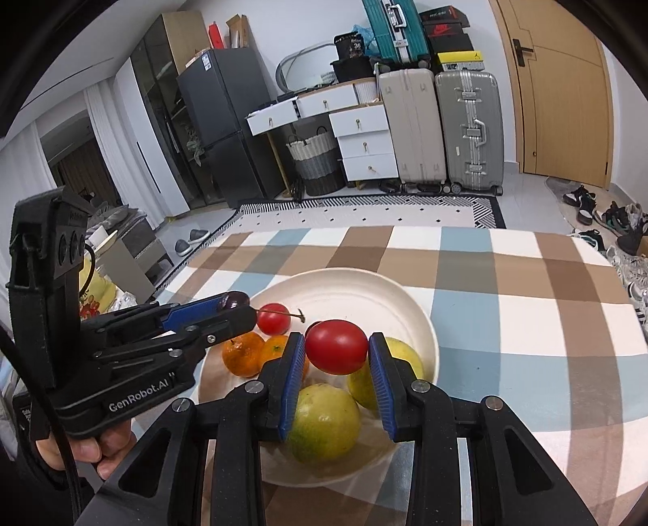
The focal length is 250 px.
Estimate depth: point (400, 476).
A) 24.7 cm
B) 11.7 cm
B
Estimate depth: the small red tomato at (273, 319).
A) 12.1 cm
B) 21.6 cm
B
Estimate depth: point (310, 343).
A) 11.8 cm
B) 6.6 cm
A
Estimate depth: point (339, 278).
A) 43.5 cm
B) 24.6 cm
B
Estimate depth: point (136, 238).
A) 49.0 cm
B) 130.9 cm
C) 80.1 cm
B
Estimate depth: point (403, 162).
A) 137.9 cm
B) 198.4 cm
A
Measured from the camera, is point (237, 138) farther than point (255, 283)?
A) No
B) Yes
B
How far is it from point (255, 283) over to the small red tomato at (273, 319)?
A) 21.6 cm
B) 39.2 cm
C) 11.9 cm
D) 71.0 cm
C
